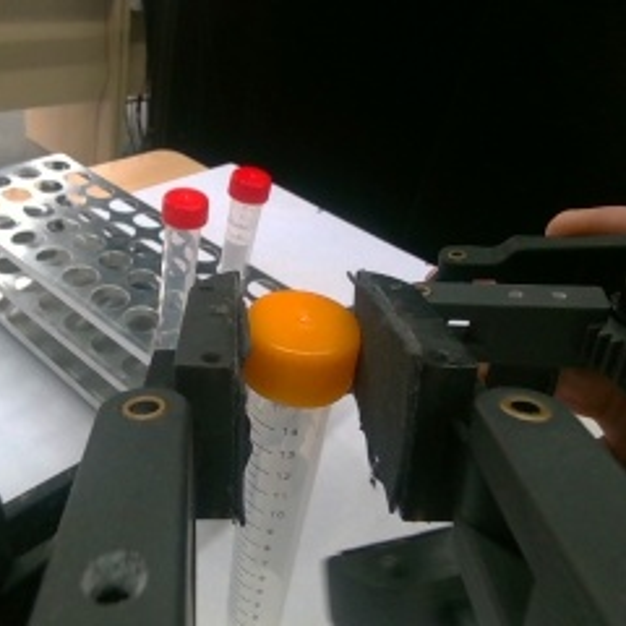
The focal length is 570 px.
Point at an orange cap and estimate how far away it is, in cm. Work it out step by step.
Position in the image: (298, 366)
Edges: (252, 346), (359, 351)
Size in pixels = sqrt((359 - 252)^2 + (351 - 346)^2) = 107 px
True size ≈ 1.7 cm
Depth = focal length * true size / size in pixels = 570 * 1.7 / 107 = 9.1 cm
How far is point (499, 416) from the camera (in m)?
0.067
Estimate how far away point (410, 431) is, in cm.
7.4
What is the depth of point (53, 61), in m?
1.594
